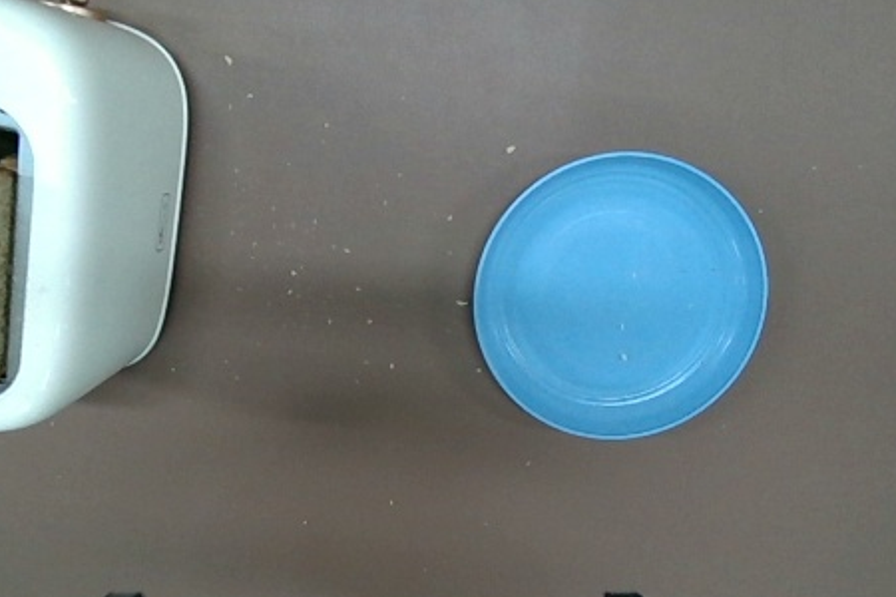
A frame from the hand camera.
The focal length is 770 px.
Input: Would pulling the white toaster to the left bring it closer to the centre of the photo?
A. no B. yes
Output: A
Input: If the blue plate located at (622, 295) is the target, which direction of camera turn would worsen the aim, right or left?
A. right B. left
Output: B
